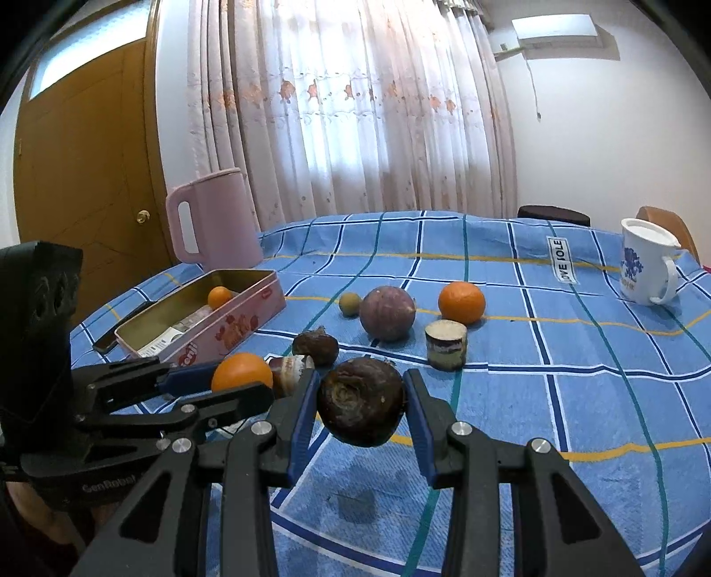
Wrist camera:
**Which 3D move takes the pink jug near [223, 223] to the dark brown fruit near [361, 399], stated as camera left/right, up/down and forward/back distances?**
26.7 cm to the right, 19.9 cm down and 37.1 cm back

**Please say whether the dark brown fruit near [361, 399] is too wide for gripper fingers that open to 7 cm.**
no

